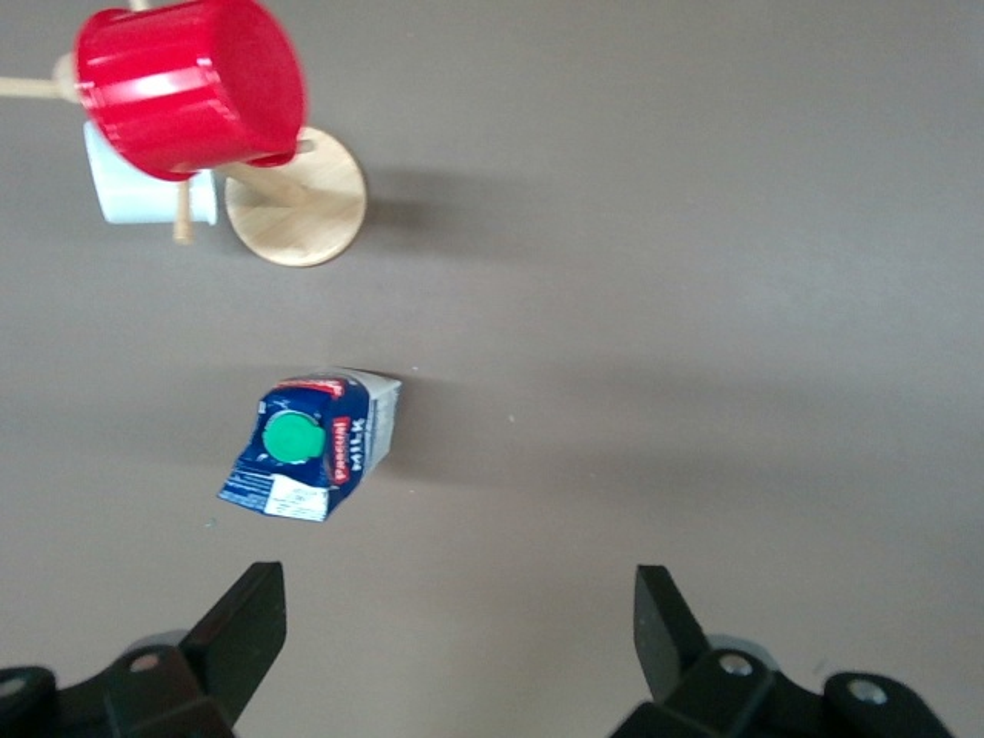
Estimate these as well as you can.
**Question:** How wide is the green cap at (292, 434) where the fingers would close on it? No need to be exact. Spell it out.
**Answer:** Four centimetres

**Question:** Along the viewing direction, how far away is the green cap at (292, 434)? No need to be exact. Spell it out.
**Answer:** Thirty-seven centimetres

